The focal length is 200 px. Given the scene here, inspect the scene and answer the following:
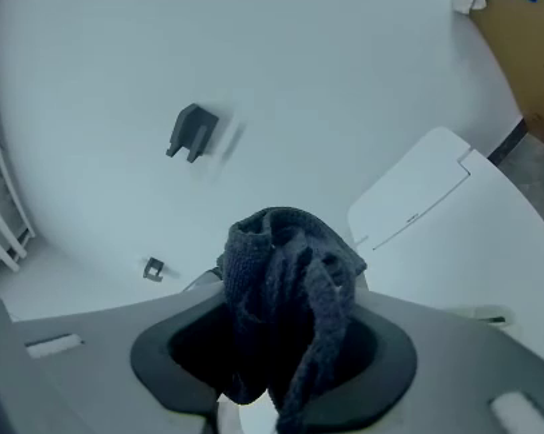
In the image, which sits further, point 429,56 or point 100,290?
point 100,290

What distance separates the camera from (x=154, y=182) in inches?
32.68

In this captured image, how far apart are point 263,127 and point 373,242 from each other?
1.597 ft

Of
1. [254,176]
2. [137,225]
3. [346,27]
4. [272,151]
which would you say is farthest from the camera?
[137,225]

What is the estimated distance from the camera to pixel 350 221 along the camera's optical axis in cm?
65.5

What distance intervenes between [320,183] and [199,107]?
512mm

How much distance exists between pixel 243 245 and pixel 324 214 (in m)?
0.82

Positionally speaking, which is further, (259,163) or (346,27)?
(259,163)

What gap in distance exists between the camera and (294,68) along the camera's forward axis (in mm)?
466

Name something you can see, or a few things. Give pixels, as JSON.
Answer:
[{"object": "cloth", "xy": [282, 279]}]

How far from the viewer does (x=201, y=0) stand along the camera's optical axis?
33.7 centimetres

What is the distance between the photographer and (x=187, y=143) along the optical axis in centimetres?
66.0

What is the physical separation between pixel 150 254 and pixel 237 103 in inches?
47.53

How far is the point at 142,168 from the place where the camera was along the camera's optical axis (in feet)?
2.56

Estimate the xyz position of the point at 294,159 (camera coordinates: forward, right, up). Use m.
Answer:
(0.687, 0.081, 0.201)

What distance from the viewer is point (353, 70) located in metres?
0.45

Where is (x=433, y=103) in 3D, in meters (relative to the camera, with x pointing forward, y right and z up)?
(0.474, 0.526, 0.343)

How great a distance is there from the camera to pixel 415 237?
0.43 m
